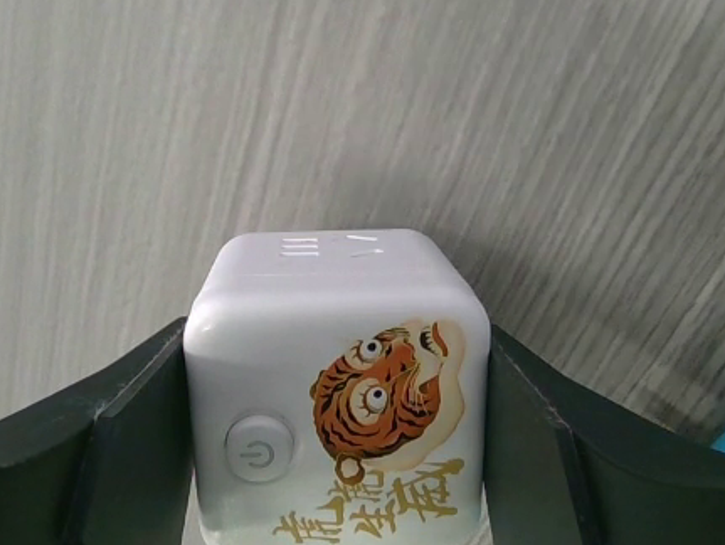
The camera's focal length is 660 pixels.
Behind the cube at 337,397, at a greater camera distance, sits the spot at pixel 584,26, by 3.0 centimeters.
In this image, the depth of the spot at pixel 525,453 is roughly 10.7 centimeters.
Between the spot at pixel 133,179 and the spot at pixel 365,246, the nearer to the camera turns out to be the spot at pixel 365,246.
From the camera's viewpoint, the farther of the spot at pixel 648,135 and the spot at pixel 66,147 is the spot at pixel 66,147.
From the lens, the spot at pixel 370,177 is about 19.1 centimeters away.
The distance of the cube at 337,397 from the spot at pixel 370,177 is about 9.1 centimeters.
